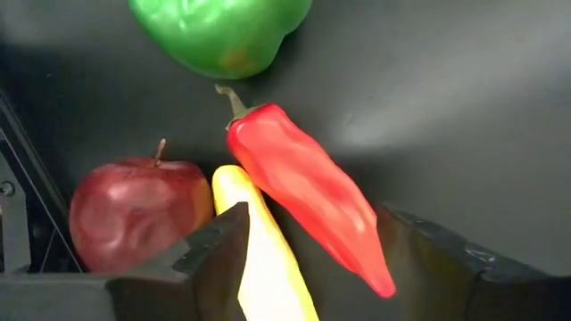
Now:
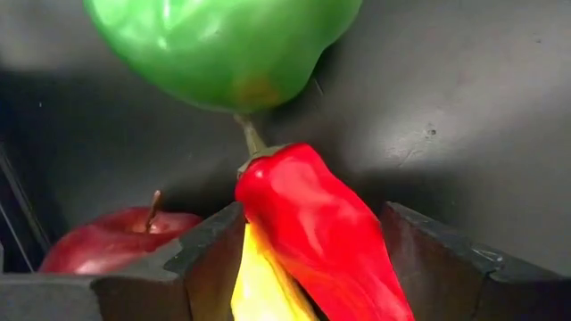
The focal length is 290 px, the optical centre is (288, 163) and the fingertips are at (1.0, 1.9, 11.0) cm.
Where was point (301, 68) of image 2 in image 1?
[270, 45]
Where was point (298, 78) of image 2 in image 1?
[268, 53]
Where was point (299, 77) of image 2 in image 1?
[269, 52]
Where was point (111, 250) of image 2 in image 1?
[130, 176]
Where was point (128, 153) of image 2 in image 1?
[128, 116]
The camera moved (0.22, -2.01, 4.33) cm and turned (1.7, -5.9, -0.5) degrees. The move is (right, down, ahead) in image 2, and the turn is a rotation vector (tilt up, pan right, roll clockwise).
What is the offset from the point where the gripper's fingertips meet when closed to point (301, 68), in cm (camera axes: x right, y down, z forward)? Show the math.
In image 1: (270, 45)
Lens distortion: small
Without the rotation = (270, 45) rotated by (-1.7, 5.9, 0.5) degrees = (301, 55)
Shift in y = 55 - 68 = -13 px
Pixels from centre = 55 - 163 = -108 px
Depth = (focal length × move down - pixels from centre × move ahead) / shift = (290 × (-2.01) - (-108) × 4.33) / (-13) = (-582.9 - (-467.64)) / (-13) = -115.26 / (-13) = 8.9 cm
Right of the camera = (x - centre x) × depth / focal length = (301 - 288) × 8.9 / 290 = 0.4 cm
Down from the camera = (y - centre y) × depth / focal length = (68 - 163) × 8.9 / 290 = -2.9 cm
Offset = (right, down, depth) - fingertips = (0.4, -2.9, 8.9) - (1.0, 1.9, 11.0) = (-0.6, -4.8, -2.1) cm
Between the fingers? no
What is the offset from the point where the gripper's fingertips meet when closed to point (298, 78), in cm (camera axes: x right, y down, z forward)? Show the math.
In image 1: (268, 53)
Lens distortion: small
Without the rotation = (268, 53) rotated by (-1.7, 5.9, 0.5) degrees = (299, 63)
Shift in y = 63 - 78 = -15 px
Pixels from centre = 63 - 163 = -100 px
Depth = (focal length × move down - pixels from centre × move ahead) / shift = (290 × (-2.01) - (-100) × 4.33) / (-15) = (-582.9 - (-433)) / (-15) = -149.9 / (-15) = 10.0 cm
Right of the camera = (x - centre x) × depth / focal length = (298 - 288) × 10.0 / 290 = 0.3 cm
Down from the camera = (y - centre y) × depth / focal length = (78 - 163) × 10.0 / 290 = -2.9 cm
Offset = (right, down, depth) - fingertips = (0.3, -2.9, 10.0) - (1.0, 1.9, 11.0) = (-0.7, -4.8, -1.0) cm
Between the fingers? no
